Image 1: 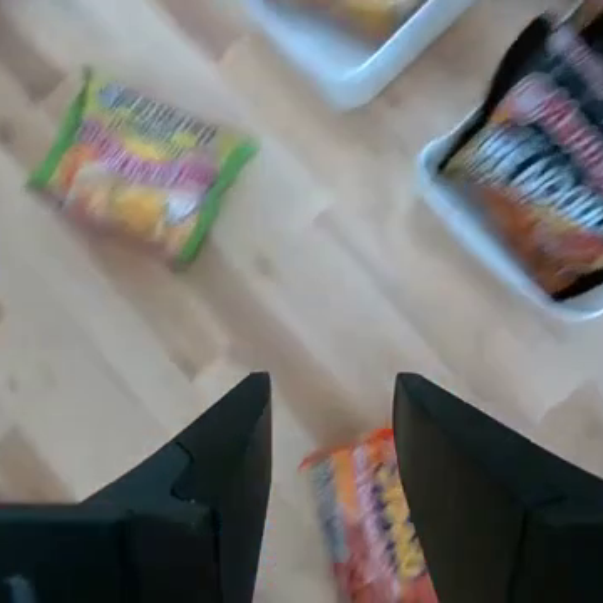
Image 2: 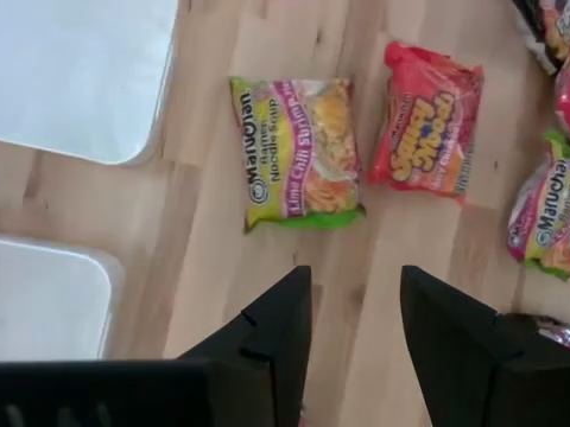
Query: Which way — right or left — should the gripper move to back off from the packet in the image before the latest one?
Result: right
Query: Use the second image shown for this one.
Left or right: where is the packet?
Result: right
